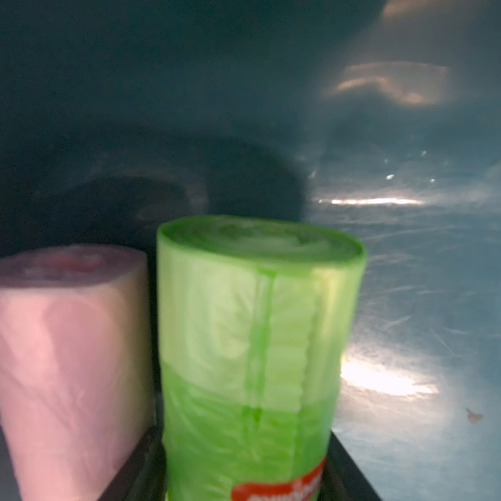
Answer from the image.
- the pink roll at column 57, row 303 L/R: left
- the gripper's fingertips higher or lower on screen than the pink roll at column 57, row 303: lower
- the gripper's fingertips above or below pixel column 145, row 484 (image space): above
